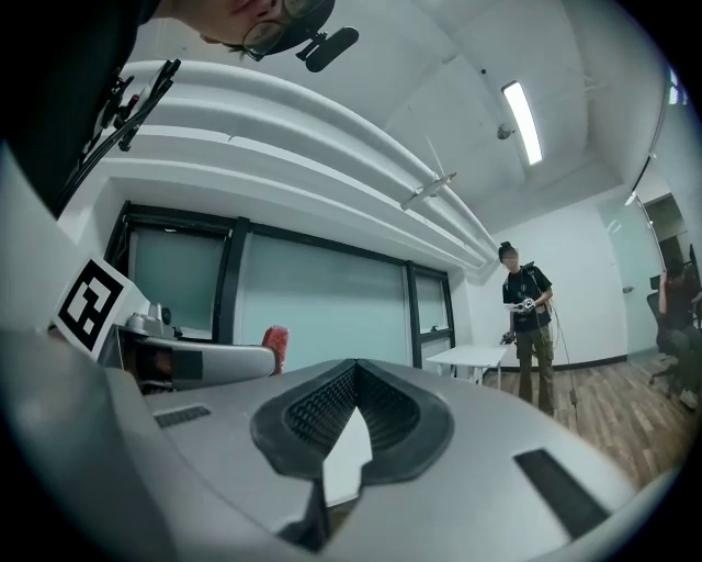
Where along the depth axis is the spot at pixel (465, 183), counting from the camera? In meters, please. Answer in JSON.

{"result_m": 2.29}

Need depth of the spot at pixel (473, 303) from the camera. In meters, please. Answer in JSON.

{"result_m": 2.13}

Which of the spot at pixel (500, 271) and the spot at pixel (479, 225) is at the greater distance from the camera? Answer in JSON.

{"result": "spot at pixel (500, 271)"}

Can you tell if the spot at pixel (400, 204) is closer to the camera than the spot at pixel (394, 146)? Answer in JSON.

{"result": false}

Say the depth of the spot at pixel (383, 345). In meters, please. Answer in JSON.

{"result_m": 1.48}

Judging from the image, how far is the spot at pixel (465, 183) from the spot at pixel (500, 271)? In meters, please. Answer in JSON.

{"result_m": 1.63}

